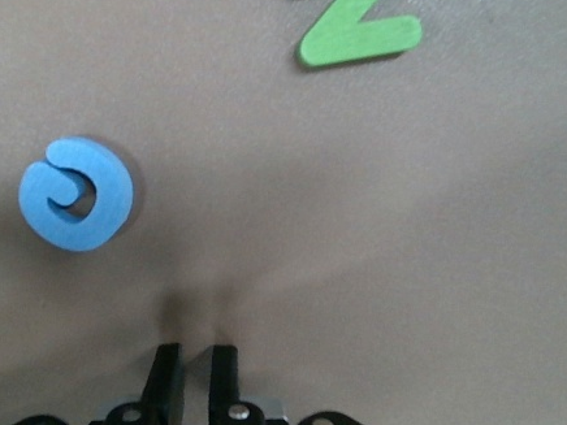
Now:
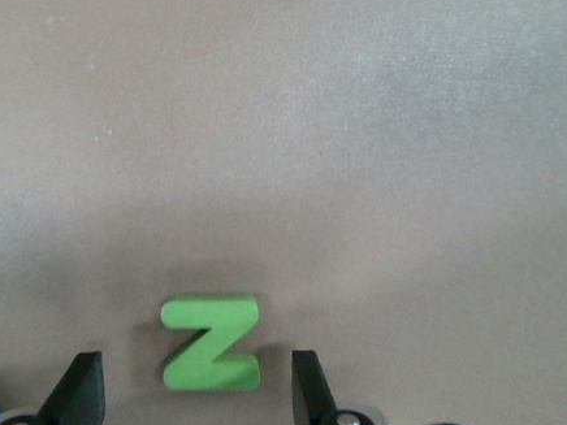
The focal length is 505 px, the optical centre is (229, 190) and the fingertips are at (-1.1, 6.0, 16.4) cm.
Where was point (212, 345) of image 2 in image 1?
out of view
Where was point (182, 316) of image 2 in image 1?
out of view
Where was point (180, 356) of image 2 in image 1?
[318, 22]
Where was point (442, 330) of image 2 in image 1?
out of view
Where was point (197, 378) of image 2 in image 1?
[342, 45]
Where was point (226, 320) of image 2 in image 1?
out of view
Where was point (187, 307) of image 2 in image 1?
out of view
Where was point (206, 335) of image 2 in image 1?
out of view
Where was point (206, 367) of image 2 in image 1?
[352, 28]
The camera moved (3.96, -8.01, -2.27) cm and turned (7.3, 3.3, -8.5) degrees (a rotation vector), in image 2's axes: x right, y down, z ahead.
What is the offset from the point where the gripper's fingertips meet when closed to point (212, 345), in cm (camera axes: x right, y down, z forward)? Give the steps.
Same point in image 1: out of view, so can't triangulate
Depth ≈ 16.2 cm
Right of the camera = (x - centre x) * depth / focal length = (212 - 229) * 16.2 / 505 = -0.5 cm
Down from the camera = (y - centre y) * depth / focal length = (345 - 190) * 16.2 / 505 = 5.0 cm
Offset = (right, down, depth) - fingertips = (-0.5, 5.0, 16.2) - (-1.1, 6.0, 16.4) = (0.6, -1.0, -0.2) cm
Would the fingertips close on that exact spot? yes
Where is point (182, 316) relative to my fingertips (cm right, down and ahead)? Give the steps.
Same point in image 1: out of view, so can't triangulate
Depth ≈ 16.2 cm
Right of the camera = (x - centre x) * depth / focal length = (182 - 229) * 16.2 / 505 = -1.5 cm
Down from the camera = (y - centre y) * depth / focal length = (316 - 190) * 16.2 / 505 = 4.0 cm
Offset = (right, down, depth) - fingertips = (-1.5, 4.0, 16.2) - (-1.1, 6.0, 16.4) = (-0.4, -2.0, -0.2) cm
Would the fingertips close on that exact spot? no
